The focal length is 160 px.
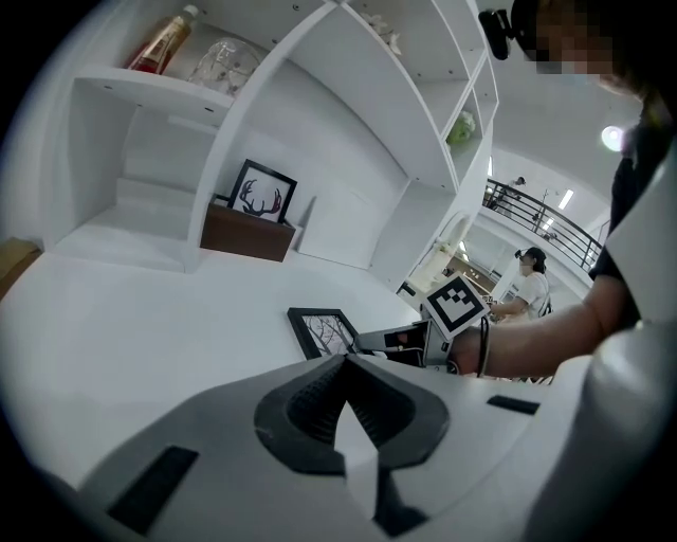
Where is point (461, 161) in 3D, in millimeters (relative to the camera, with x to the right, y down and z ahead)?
(514, -474, 493)

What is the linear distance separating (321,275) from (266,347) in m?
0.30

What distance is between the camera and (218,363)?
0.13m

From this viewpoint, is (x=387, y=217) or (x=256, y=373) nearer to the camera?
(x=256, y=373)

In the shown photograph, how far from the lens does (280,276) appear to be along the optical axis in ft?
1.14

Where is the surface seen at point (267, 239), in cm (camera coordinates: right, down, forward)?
(-16.9, -7.9, 34.9)

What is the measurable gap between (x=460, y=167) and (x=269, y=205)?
0.75 meters

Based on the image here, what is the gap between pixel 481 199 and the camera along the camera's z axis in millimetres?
1493

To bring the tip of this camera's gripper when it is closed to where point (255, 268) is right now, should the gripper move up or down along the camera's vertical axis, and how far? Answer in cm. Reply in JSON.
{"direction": "up", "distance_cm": 6.5}

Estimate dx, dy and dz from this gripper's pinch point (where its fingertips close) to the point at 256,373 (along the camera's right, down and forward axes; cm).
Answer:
(-9.8, 5.5, 3.6)

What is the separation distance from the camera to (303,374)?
0.08 meters

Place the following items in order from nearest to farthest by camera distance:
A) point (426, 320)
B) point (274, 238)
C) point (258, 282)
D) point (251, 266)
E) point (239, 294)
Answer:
point (426, 320) → point (239, 294) → point (258, 282) → point (251, 266) → point (274, 238)

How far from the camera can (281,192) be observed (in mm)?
401

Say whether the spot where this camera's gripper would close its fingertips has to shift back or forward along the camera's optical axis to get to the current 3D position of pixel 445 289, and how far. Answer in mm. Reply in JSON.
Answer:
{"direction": "forward", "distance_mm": 70}

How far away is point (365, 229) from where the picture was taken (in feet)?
2.28

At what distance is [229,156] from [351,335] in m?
0.50

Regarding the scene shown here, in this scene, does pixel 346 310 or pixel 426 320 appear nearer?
pixel 426 320

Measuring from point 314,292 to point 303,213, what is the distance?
29.2 cm

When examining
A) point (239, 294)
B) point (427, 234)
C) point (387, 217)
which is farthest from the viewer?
point (387, 217)

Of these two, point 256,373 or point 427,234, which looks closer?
point 256,373

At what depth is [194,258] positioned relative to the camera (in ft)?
0.65

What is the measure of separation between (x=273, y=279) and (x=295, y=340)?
0.504 feet

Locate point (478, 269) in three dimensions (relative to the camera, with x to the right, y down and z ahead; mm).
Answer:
(3932, -119, 3689)

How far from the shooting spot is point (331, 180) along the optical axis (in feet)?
1.63

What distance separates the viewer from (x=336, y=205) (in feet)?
1.83

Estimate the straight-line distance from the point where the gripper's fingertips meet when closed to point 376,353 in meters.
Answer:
0.18

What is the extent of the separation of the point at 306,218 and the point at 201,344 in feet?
1.54
